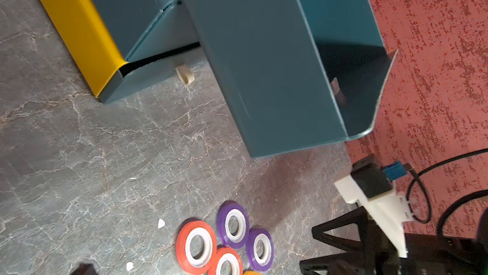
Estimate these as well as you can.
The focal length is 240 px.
Q: Work out how far left or right the purple roll near (x=232, y=210) is from the claw.
A: 2.7 cm right
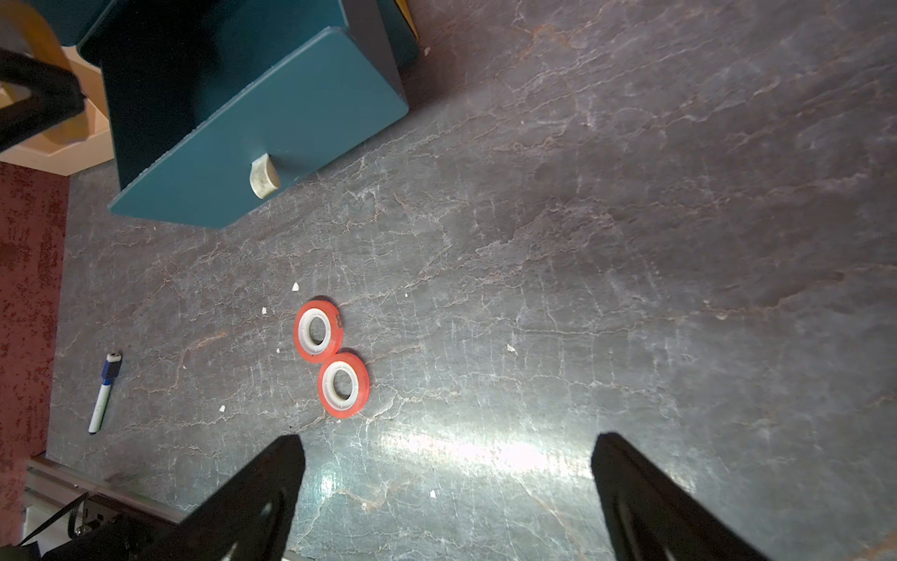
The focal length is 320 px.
Q: Work out how far left or right the smaller roll near (x=341, y=407) is from the claw.
A: 9.2 cm left
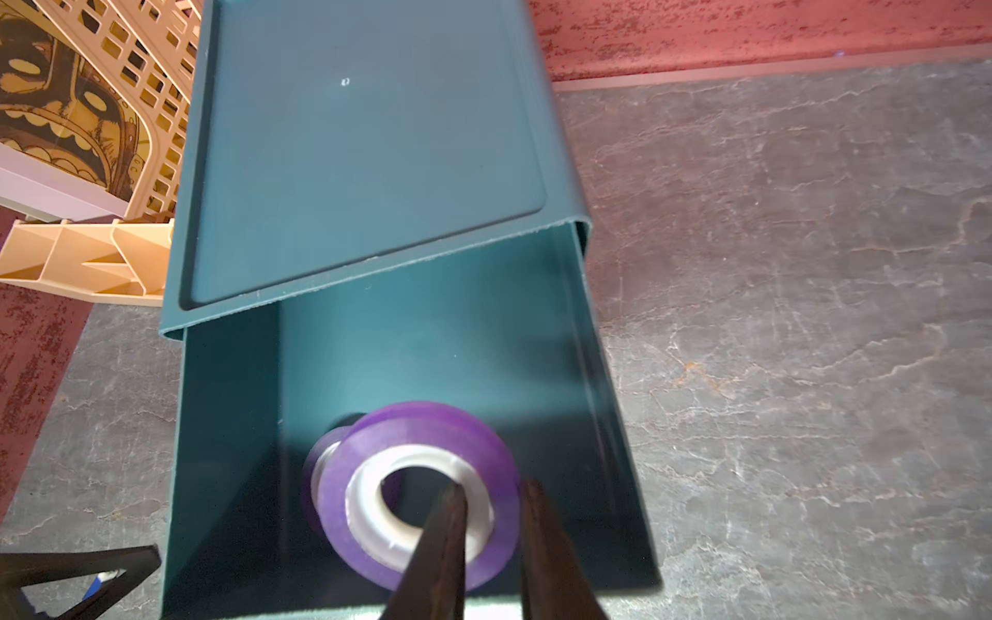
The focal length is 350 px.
Q: Work out how far left or right the bottom drawer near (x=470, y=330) is from the claw.
A: 1.2 cm left
